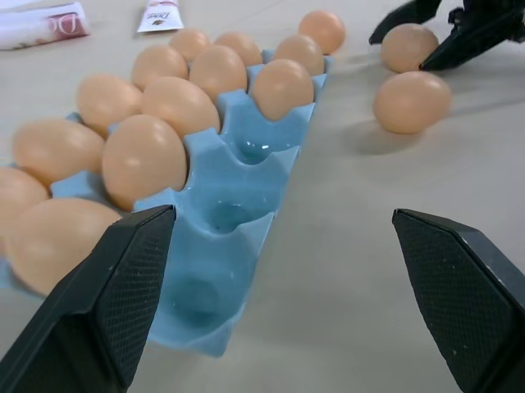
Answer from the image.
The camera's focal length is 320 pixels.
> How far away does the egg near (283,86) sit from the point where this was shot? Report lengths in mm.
Looks like 209 mm.
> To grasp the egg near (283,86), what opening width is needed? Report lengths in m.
Around 0.039 m across.
